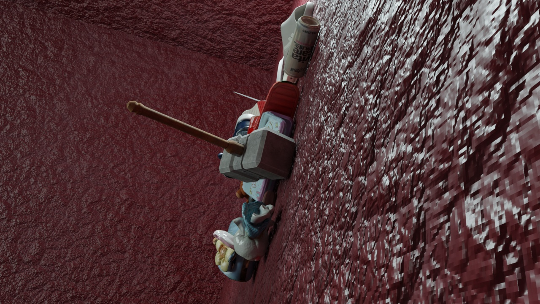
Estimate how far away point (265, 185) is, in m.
0.886
